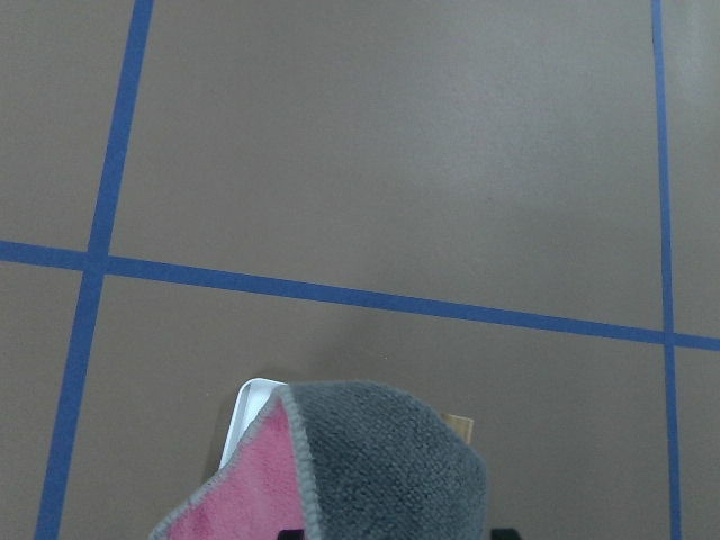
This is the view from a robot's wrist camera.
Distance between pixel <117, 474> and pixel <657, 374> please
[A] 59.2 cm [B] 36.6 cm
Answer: [B]
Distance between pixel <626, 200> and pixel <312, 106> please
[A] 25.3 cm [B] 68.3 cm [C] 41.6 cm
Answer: [A]
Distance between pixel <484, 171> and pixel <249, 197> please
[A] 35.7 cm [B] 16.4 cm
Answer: [B]
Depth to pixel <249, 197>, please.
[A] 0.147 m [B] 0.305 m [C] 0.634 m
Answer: [B]
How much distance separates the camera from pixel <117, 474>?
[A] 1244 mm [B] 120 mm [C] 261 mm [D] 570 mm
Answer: [C]
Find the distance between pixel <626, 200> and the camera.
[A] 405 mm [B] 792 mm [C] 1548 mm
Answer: [A]
